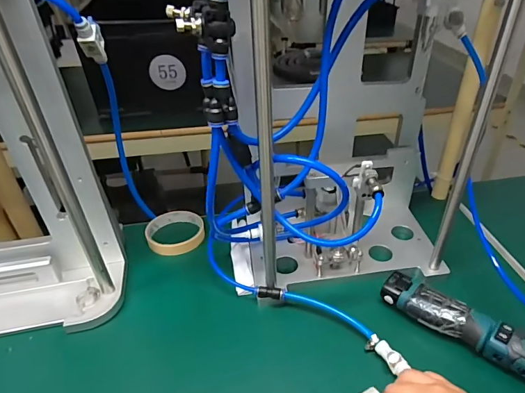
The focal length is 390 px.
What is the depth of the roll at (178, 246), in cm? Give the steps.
Edges: (144, 232), (204, 232)
True size ≈ 9.4 cm
Size in pixels = 204 - 144 = 60 px
Distance = focal length · true size / size in pixels = 390 · 9.4 / 60 = 61.1 cm
